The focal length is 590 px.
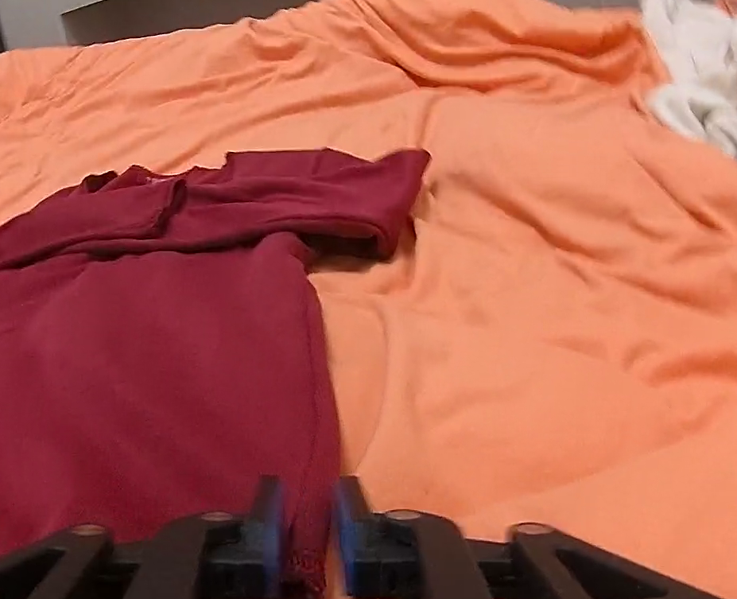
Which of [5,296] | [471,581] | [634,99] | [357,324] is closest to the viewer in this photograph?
[471,581]

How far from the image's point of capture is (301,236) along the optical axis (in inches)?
17.72

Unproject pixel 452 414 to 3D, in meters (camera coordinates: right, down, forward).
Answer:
(0.034, 0.046, 0.234)

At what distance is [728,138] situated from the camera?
538 mm

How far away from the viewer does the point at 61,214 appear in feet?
1.759

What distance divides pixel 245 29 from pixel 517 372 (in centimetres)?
100.1

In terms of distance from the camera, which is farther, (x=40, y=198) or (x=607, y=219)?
(x=40, y=198)

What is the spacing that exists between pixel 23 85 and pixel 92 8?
88.3cm

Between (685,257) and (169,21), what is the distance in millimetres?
2144

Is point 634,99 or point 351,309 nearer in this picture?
point 351,309

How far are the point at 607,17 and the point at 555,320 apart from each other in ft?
2.950

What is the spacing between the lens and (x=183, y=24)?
6.562 ft

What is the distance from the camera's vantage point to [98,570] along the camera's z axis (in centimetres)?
7.2

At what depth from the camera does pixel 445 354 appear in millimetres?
286

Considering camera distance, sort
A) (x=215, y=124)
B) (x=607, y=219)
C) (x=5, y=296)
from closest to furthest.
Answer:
(x=5, y=296)
(x=607, y=219)
(x=215, y=124)

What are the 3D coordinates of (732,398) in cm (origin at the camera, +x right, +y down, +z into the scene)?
(18.9, 4.6, 25.9)

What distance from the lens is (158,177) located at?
640 mm

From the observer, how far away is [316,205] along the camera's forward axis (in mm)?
478

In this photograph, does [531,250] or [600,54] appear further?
[600,54]

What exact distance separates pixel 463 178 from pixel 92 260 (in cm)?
33.8

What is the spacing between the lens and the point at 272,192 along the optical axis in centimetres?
51.2

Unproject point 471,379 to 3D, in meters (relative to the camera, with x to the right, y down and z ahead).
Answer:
(0.047, 0.035, 0.263)

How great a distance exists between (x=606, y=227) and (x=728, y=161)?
0.516ft
